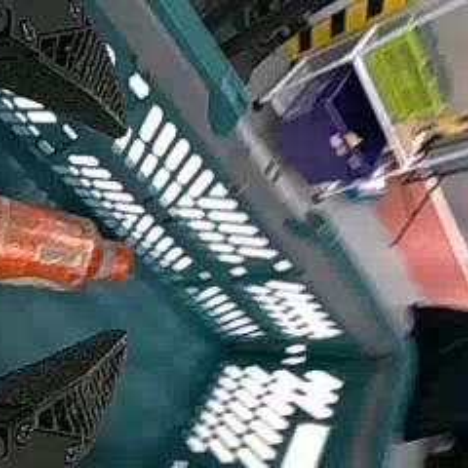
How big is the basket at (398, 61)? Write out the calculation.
Actual size ≈ 30.7 cm
Edge pixels: (390, 41), (421, 115)
Size in the image = √((421 − 390)² + (115 − 41)²) = 80 px
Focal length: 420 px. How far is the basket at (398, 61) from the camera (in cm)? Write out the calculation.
Depth = focal length × actual size ÷ size in the image = 420 × 30.7 ÷ 80 = 161.2 cm
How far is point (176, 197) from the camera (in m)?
0.331
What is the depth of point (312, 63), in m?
2.019
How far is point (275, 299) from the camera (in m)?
0.385
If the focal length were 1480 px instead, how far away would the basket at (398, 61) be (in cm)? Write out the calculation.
Depth = focal length × actual size ÷ size in the image = 1480 × 30.7 ÷ 80 = 568.0 cm
